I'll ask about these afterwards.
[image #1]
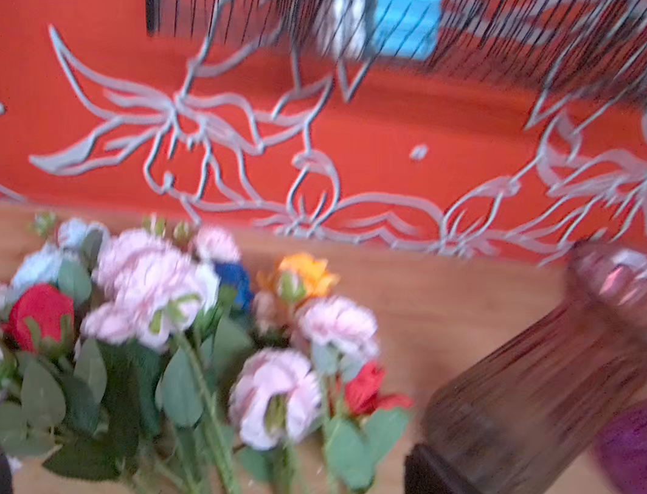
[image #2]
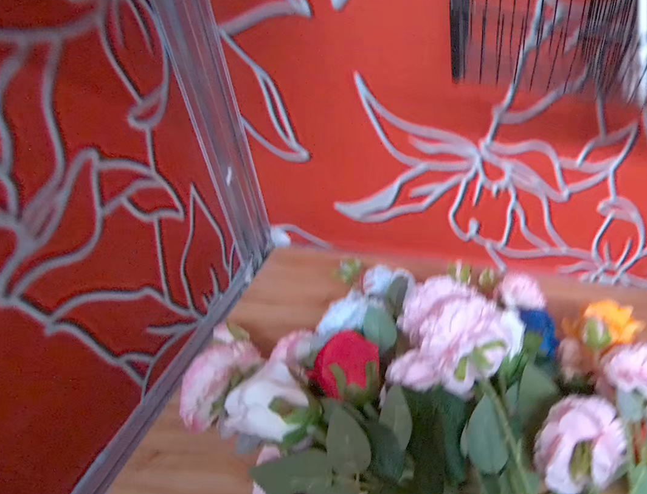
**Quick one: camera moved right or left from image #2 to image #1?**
right

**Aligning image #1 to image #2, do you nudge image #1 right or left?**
right

